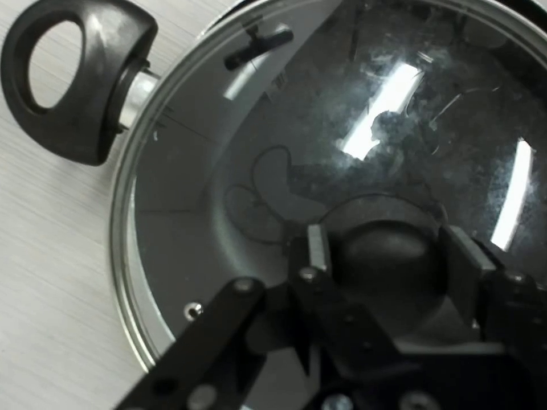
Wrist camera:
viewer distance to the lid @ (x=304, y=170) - 0.203 m
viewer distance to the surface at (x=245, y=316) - 0.107 m
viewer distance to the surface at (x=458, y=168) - 0.196 m
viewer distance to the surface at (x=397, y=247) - 0.157 m
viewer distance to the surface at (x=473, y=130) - 0.194 m
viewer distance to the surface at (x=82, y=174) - 0.320 m
